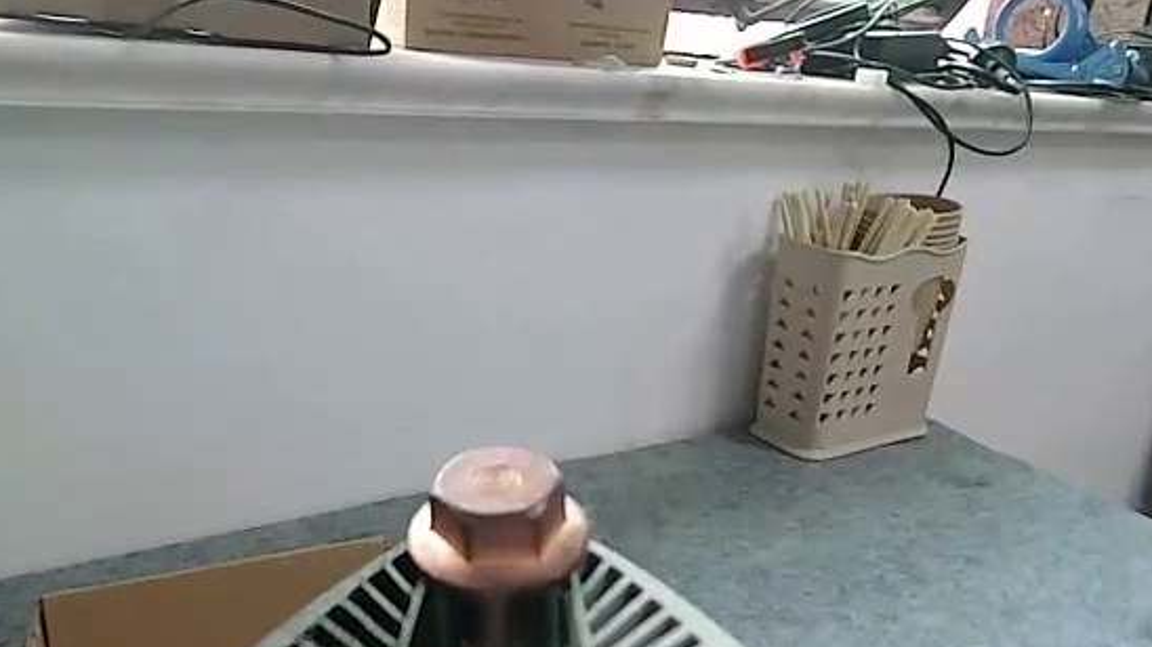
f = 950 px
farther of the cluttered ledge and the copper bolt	the cluttered ledge
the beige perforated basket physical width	14cm
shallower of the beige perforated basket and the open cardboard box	the open cardboard box
